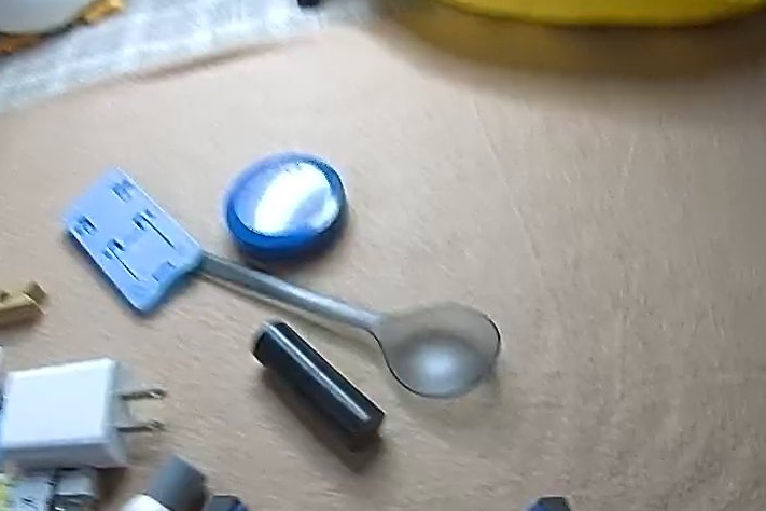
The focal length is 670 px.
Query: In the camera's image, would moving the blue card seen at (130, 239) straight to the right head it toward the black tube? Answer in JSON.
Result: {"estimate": "yes"}
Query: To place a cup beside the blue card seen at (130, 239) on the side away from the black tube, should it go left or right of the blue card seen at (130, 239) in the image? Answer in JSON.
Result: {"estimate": "left"}
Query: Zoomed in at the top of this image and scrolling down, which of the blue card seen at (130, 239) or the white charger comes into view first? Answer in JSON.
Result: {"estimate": "the blue card"}
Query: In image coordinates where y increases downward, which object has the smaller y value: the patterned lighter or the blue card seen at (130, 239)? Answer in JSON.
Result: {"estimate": "the blue card"}
